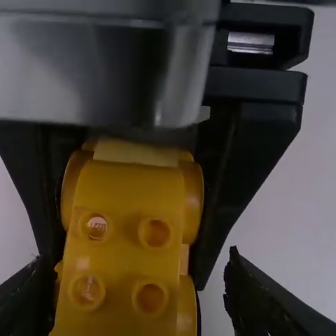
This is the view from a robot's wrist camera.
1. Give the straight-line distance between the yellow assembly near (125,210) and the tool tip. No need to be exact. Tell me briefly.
I'd put it at 3 centimeters.
